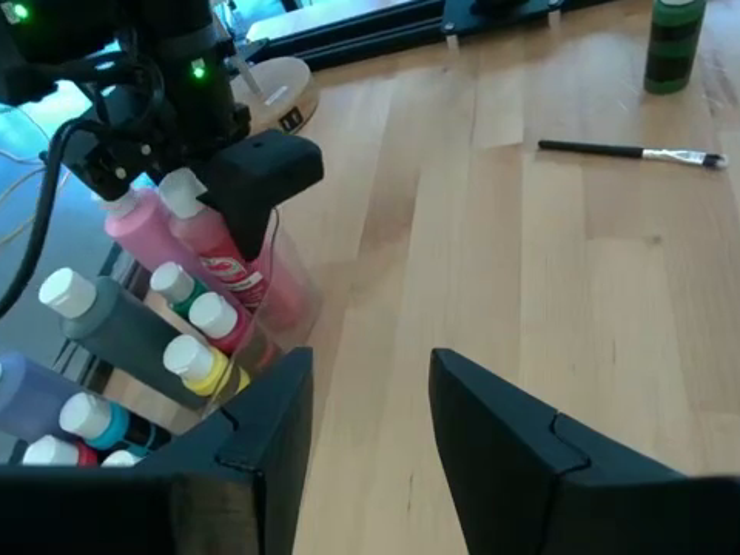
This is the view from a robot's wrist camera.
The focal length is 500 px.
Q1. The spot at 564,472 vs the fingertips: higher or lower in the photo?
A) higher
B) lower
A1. B

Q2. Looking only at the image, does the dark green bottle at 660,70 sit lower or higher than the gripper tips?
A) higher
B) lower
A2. A

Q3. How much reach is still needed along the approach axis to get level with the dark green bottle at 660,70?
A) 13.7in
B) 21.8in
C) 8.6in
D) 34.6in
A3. A

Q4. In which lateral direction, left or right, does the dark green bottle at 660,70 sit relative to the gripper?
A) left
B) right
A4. B

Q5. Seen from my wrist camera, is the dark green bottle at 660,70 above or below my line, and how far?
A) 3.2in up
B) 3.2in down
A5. A

